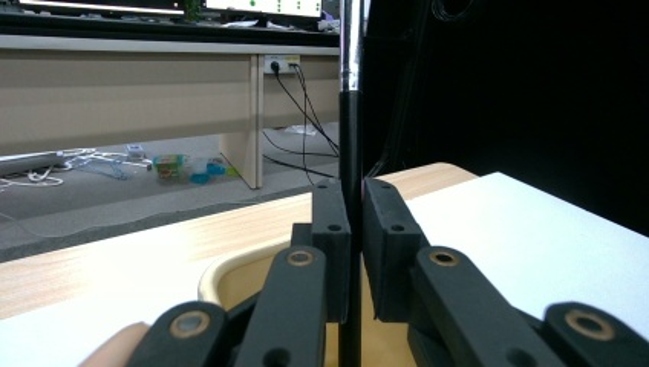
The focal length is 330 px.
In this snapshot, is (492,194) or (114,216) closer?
(492,194)

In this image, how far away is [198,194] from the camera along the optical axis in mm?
1628

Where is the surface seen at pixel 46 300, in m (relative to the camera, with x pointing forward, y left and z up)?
(0.265, 0.223, -0.094)

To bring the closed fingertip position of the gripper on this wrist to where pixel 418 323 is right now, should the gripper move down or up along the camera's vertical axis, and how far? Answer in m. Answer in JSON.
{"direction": "down", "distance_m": 0.023}

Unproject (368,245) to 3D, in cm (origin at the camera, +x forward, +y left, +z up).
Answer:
(9.4, -1.2, -1.7)

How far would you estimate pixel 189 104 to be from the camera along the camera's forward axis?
134.8 cm

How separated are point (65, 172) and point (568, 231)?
2.103 m

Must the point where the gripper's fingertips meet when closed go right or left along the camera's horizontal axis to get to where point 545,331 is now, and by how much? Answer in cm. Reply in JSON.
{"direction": "right", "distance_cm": 2.8}

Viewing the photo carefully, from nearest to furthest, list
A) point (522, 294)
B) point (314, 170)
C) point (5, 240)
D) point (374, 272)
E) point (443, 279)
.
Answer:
point (443, 279)
point (374, 272)
point (522, 294)
point (5, 240)
point (314, 170)

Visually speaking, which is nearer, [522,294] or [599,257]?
[522,294]

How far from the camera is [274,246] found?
0.486ft

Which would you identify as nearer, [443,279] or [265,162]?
[443,279]

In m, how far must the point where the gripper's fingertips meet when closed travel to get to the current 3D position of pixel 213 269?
0.062

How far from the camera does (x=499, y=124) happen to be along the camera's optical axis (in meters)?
1.038

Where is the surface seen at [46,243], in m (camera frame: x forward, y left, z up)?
(1.228, 1.036, -0.224)

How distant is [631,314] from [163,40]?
3.152 feet

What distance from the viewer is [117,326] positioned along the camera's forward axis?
0.731ft

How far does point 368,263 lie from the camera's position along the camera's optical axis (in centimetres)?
9.3

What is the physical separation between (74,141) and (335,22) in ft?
4.303

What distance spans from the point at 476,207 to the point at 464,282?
391 mm

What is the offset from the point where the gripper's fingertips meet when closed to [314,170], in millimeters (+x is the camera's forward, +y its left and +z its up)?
(1829, 69, 85)

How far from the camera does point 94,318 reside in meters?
0.226

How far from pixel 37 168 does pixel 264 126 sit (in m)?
1.223

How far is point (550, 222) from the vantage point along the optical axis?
400 mm

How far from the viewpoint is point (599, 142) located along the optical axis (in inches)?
32.74

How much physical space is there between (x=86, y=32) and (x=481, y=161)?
114.7cm

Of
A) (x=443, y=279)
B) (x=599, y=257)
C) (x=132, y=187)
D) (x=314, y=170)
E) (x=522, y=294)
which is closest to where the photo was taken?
(x=443, y=279)
